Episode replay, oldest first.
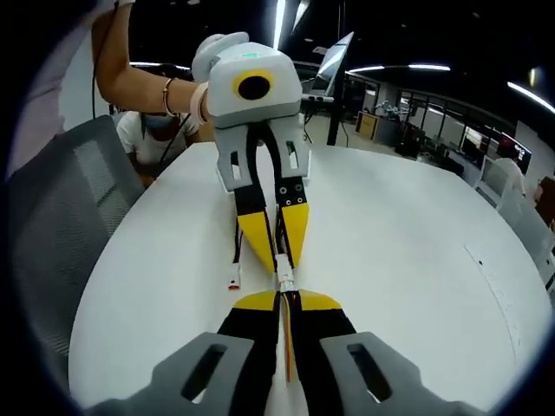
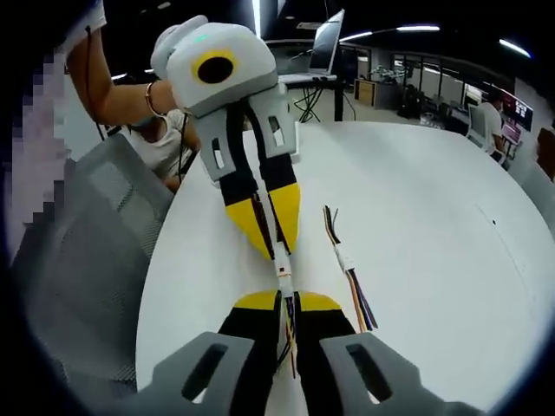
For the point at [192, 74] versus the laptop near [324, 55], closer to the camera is the point at [192, 74].
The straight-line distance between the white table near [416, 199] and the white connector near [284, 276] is 0.25 meters.
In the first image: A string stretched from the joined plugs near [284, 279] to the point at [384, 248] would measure 0.15 meters.
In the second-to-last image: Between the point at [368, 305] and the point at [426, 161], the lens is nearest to the point at [368, 305].
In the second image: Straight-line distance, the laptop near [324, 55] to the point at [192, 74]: 0.59 meters.
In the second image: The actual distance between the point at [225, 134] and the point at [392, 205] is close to 0.24 meters.
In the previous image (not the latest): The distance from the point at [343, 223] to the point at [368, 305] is 0.12 meters.
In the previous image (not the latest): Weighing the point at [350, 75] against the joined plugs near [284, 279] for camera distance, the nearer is the joined plugs near [284, 279].
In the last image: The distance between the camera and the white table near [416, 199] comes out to 0.24 meters.
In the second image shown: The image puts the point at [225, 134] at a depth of 0.13 meters.
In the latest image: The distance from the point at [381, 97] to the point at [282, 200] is 5.08 meters.
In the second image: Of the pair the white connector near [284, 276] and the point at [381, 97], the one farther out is the point at [381, 97].
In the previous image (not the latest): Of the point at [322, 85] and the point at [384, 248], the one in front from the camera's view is the point at [384, 248].
